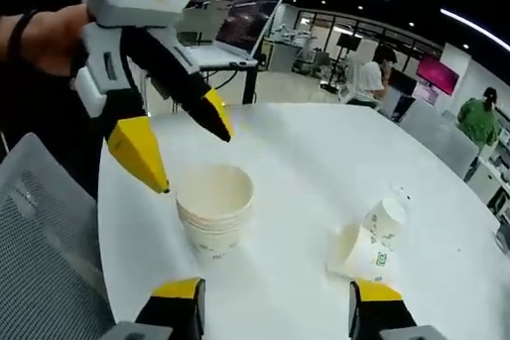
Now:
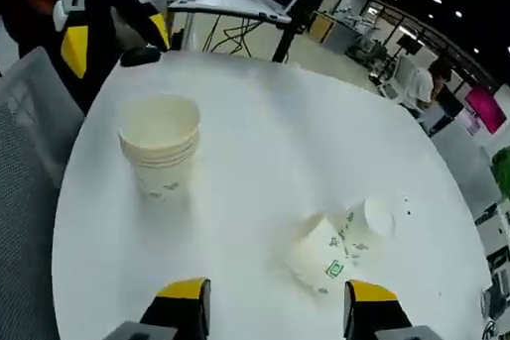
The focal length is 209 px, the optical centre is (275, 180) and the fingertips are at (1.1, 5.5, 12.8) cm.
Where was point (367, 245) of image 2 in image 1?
[393, 233]
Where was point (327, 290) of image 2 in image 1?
[380, 278]
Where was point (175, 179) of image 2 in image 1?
[235, 237]
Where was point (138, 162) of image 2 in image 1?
[204, 230]
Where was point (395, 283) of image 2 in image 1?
[422, 256]
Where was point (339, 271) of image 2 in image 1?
[385, 259]
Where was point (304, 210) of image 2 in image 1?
[332, 223]
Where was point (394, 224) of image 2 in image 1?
[407, 211]
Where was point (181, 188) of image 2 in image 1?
[237, 242]
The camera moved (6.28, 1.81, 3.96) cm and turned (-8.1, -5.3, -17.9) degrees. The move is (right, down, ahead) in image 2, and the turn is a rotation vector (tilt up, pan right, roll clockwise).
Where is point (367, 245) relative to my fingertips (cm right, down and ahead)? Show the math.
Same point in image 1: (393, 233)
Lens distortion: too large to triangulate
Depth ≈ 21.1 cm
Right of the camera ≈ 10.3 cm
Down from the camera ≈ 7.3 cm
Offset = (right, down, depth) - fingertips = (10.3, 7.3, 21.1) - (1.1, 5.5, 12.8) = (9.2, 1.8, 8.3) cm
Would the fingertips close on that exact spot? no
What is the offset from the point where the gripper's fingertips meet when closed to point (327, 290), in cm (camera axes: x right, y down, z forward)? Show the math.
Same point in image 1: (380, 278)
Lens distortion: too large to triangulate
Depth ≈ 18.9 cm
Right of the camera ≈ 5.4 cm
Down from the camera ≈ 11.4 cm
Offset = (right, down, depth) - fingertips = (5.4, 11.4, 18.9) - (1.1, 5.5, 12.8) = (4.3, 5.9, 6.1) cm
Would the fingertips close on that exact spot? no
